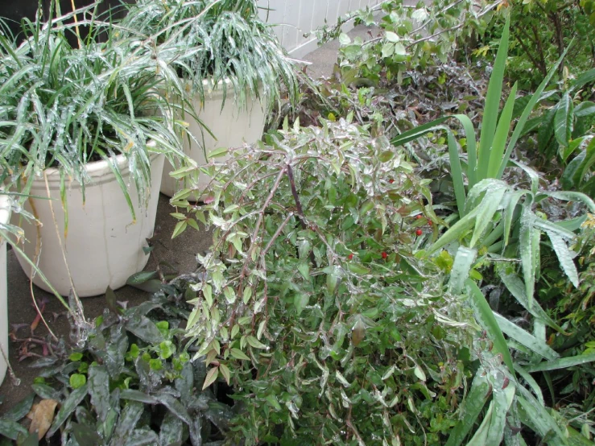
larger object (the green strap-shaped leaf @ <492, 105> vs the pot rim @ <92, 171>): green strap-shaped leaf
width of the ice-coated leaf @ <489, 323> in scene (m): 0.04
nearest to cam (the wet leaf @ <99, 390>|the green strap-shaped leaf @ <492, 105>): wet leaf
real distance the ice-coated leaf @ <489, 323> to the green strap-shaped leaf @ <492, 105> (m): 0.65
